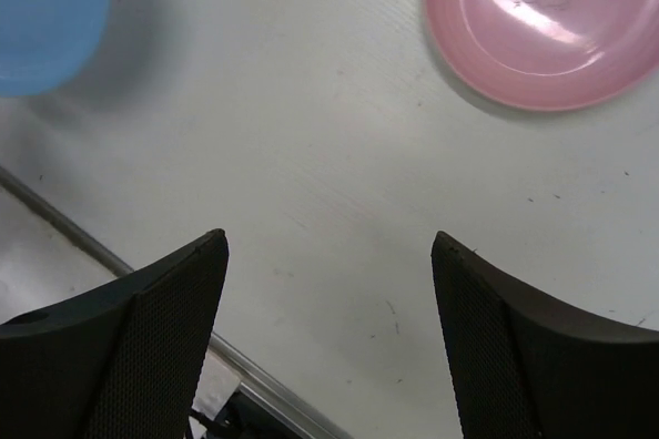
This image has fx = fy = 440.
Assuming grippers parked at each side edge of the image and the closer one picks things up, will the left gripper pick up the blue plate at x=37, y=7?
yes
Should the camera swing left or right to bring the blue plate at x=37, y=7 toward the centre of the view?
left
